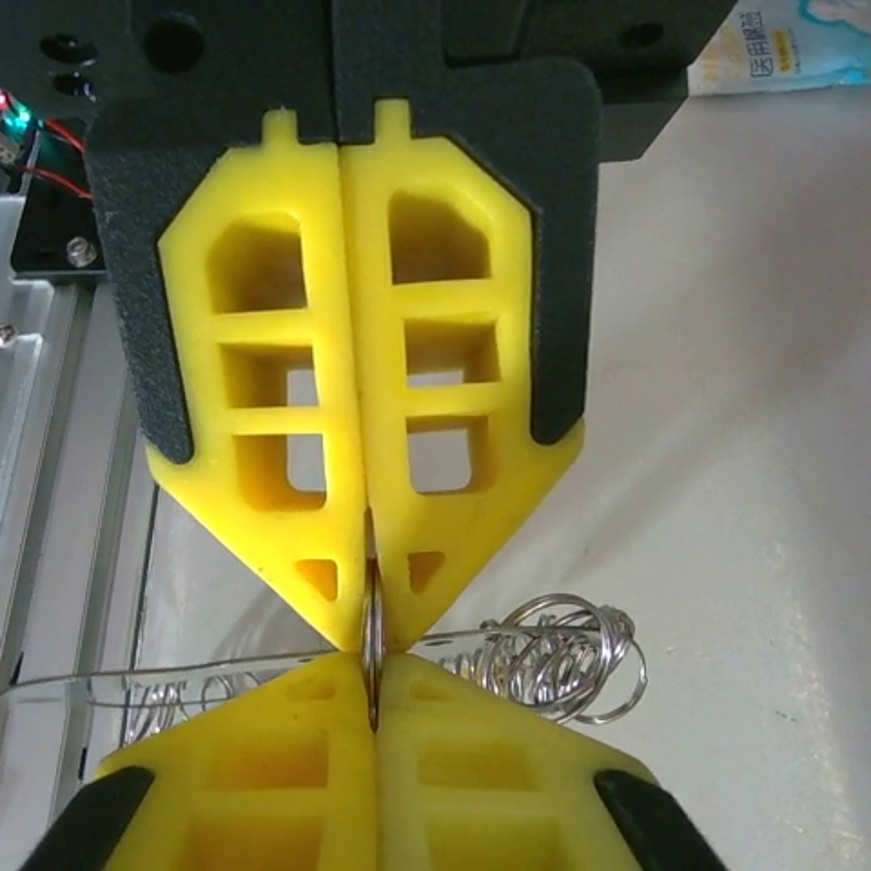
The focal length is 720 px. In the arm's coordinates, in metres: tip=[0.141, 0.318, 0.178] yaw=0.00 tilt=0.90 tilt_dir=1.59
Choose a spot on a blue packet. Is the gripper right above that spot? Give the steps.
Blue packet: at (773, 44)
Where the gripper would land: (381, 735)
Error right in the picture ≈ 0.193 m
Error up in the picture ≈ 0.315 m
Picture right, in the arm's axes = (cos(yaw), sin(yaw)) = (cos(0.00), sin(0.00)) = (1.000, 0.000)
Picture up, in the arm's axes = (-sin(yaw), cos(yaw)) = (0.000, 1.000)
Move = error right * picture right + error up * picture up = 0.193 * (1.000, 0.000) + 0.315 * (0.000, 1.000) = (0.193, 0.315) m
Target = tip + move = (0.141, 0.318) + (0.193, 0.315) = (0.334, 0.633) m
Length of the move = sqrt(0.193^2 + 0.315^2) = 0.369 m
Lined up (within 0.02 m)? 0.369 >= 0.02, so no
